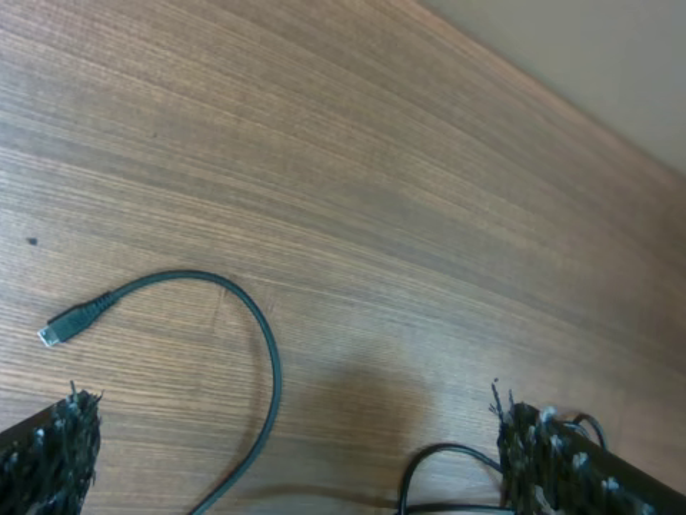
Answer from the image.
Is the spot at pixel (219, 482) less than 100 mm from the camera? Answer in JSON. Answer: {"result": false}
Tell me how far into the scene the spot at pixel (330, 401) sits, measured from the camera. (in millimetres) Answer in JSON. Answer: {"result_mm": 353}
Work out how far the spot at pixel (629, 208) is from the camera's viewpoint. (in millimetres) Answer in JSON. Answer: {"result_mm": 572}
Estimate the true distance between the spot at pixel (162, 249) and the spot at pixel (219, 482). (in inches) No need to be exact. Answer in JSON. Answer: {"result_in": 6}
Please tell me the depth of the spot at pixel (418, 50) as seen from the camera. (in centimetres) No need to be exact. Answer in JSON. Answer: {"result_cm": 42}
